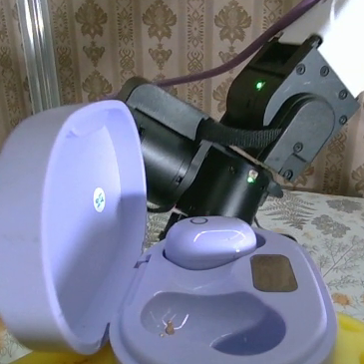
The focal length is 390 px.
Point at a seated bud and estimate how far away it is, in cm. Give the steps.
Location: (209, 241)
Edge pixels: (163, 243), (256, 243)
Apparent size = 256 - 163 = 93 px
True size ~ 2.1 cm
Depth = focal length * true size / apparent size = 390 * 2.1 / 93 = 8.8 cm
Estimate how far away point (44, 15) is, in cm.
76.3
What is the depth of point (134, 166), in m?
0.10
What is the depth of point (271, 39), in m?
0.29
